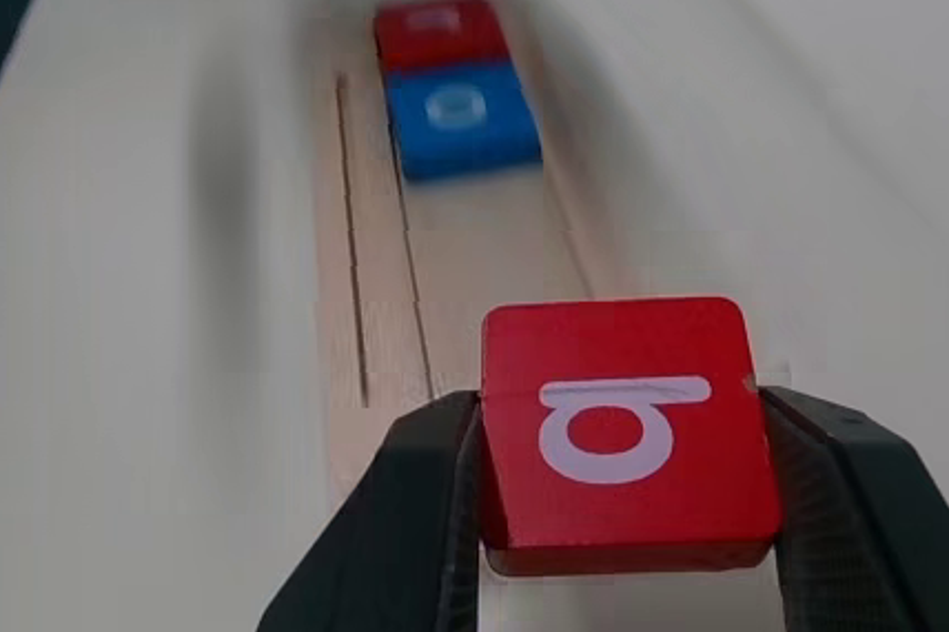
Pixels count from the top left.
### which way does the red tile need to move to get to the blue block at (x=462, y=120)? left or right?
1) left
2) right
1) left

### When the red tile is moved to the blue block at (x=462, y=120), is the motion up or down in the image?
1) down
2) up
2) up

### Is the blue block at (x=462, y=120) less than 1.5 cm wide?
1) No
2) Yes
1) No

### depth check: moving the blue block at (x=462, y=120) to the red tile, does it go closer to the camera or farther from it?
1) closer
2) farther
1) closer

